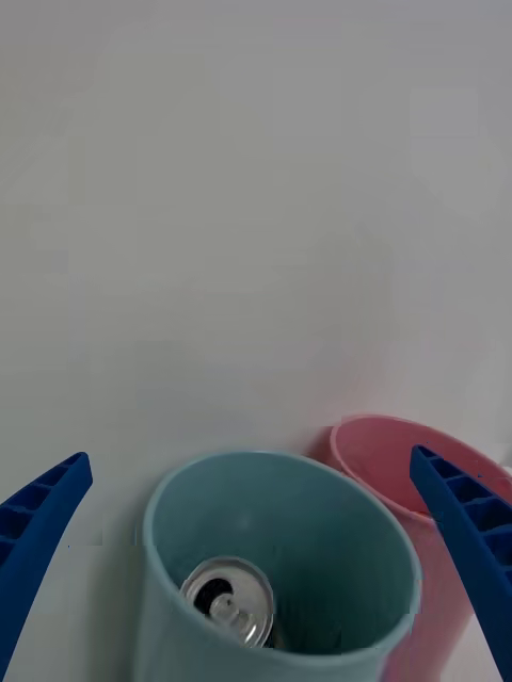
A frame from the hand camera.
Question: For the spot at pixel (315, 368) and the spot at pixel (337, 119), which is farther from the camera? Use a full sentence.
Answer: When the spot at pixel (315, 368) and the spot at pixel (337, 119) are compared by camera distance, the farther is the spot at pixel (315, 368).

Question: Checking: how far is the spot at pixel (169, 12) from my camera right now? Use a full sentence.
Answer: In this image, the depth of the spot at pixel (169, 12) is roughly 198 millimeters.

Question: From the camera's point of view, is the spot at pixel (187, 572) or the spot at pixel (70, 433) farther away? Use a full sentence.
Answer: Between the spot at pixel (187, 572) and the spot at pixel (70, 433), the one that lies farther from the camera is the spot at pixel (187, 572).

